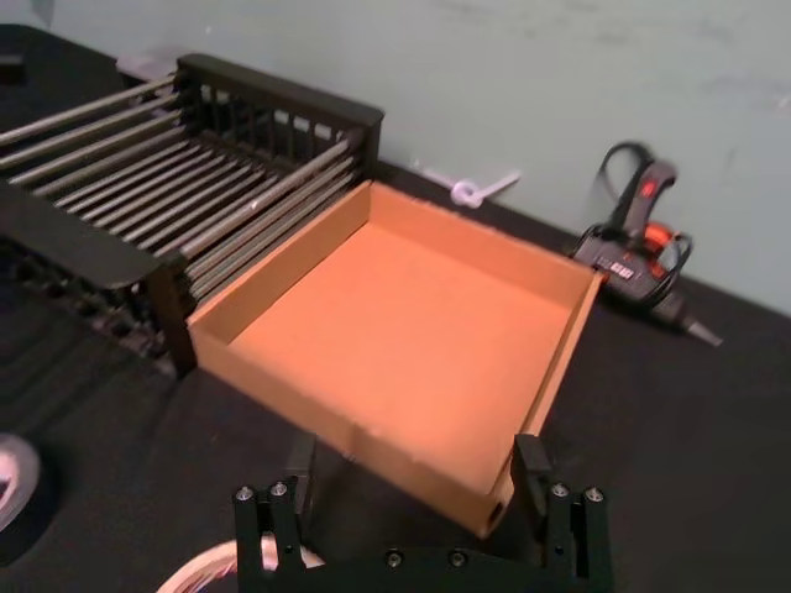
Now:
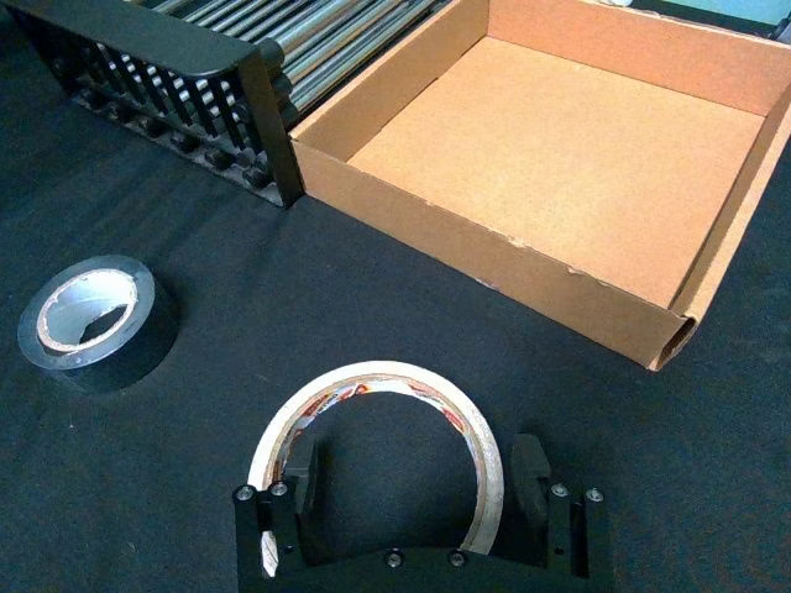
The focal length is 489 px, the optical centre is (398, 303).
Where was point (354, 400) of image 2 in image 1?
[227, 578]
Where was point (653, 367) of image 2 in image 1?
[482, 533]
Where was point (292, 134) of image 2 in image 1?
[189, 320]
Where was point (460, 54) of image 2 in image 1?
[344, 239]
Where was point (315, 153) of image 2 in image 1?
[209, 340]
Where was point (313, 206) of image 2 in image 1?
[203, 379]
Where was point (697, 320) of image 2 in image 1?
[505, 504]
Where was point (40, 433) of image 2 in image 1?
out of view
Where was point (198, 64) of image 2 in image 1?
[109, 278]
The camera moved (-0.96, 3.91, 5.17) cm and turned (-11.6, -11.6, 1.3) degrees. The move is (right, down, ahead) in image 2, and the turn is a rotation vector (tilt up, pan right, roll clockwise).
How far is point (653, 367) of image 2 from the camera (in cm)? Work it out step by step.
Match in image 1: (482, 533)
Lens distortion: small
Corrected for the turn = (482, 533) rotated by (11.6, 11.6, -1.3) degrees = (583, 427)
Parallax in x = 583 - 653 = -70 px
Pixels from centre = 583 - 398 = 185 px
Depth = (focal length * move right - pixels from centre * move ahead) / parallax = (489 * (-0.96) - 185 * 5.17) / (-70) = (-469.44 - 956.45) / (-70) = -1425.89 / (-70) = 20.4 cm
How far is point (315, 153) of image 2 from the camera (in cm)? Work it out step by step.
Match in image 1: (209, 340)
Lens distortion: small
Corrected for the turn = (209, 340) rotated by (11.6, 11.6, -1.3) degrees = (315, 244)
Parallax in y = 244 - 153 = 91 px
Pixels from centre = 244 - 303 = -59 px
Depth = (focal length * move down - pixels from centre * move ahead) / parallax = (489 * 3.91 - (-59) * 5.17) / 91 = (1911.99 - (-305.03)) / 91 = 2217.02 / 91 = 24.4 cm
